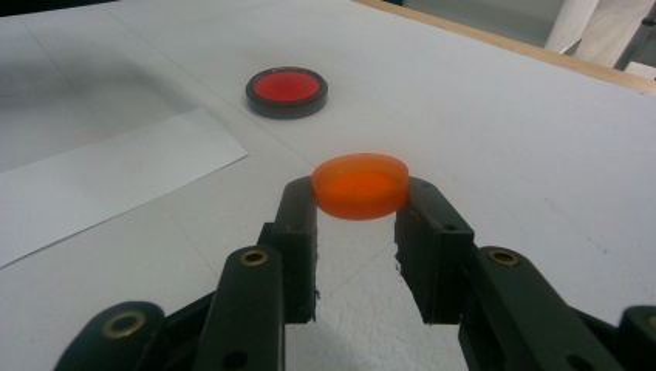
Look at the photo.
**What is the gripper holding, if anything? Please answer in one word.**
Disc

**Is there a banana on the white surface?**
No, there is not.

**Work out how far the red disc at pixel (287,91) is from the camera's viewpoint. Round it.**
~0.28 meters.

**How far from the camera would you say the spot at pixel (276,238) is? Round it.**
~0.08 meters.

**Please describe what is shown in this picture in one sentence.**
A dark two-fingered gripper holds a translucent orange disc above a white surface, on which a red disc with a black rim and a white sheet are also visible.

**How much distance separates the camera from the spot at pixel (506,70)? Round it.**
~0.34 meters.

